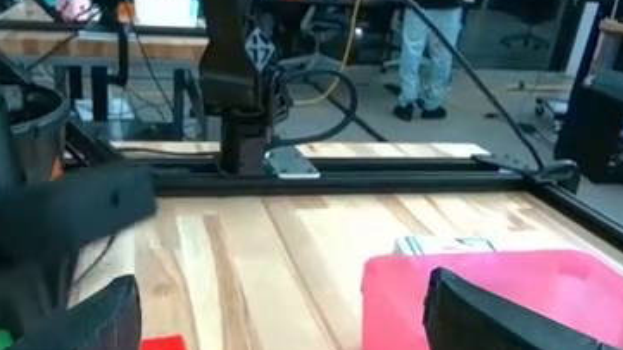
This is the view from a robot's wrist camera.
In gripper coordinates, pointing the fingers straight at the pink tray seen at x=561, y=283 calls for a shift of 23.1 centimeters right and 14.5 centimeters down.
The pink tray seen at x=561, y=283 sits 39.0 centimeters from the gripper's fingertips.
